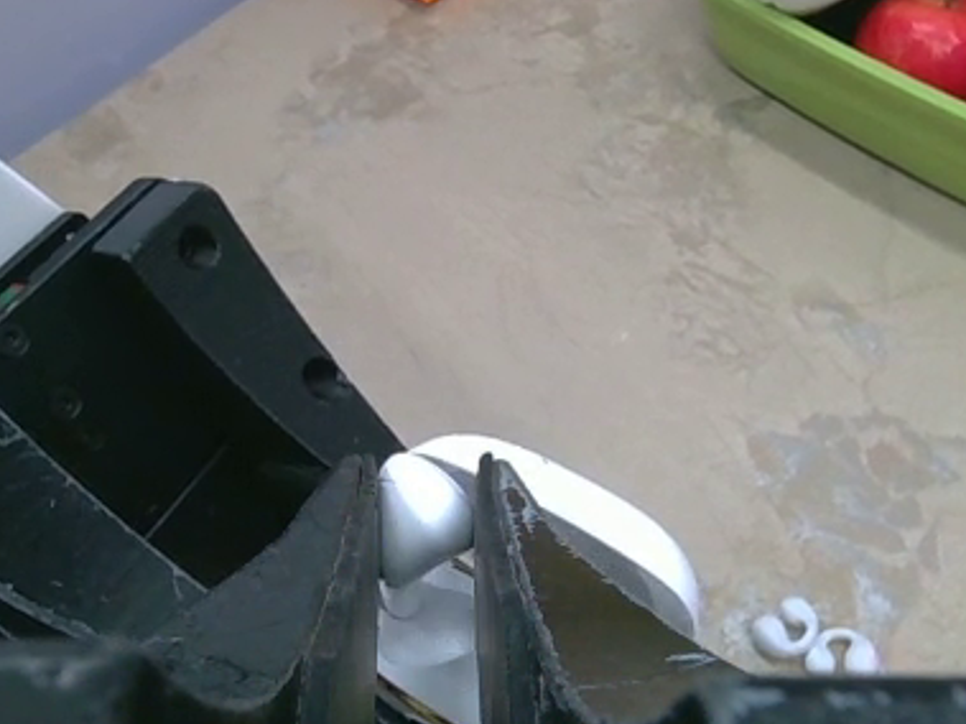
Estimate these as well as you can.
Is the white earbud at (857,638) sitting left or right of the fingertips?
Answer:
right
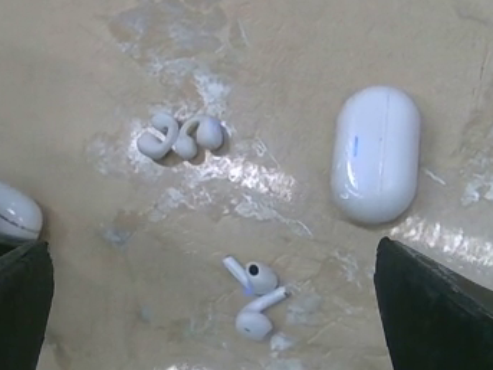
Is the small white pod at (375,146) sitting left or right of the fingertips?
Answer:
right
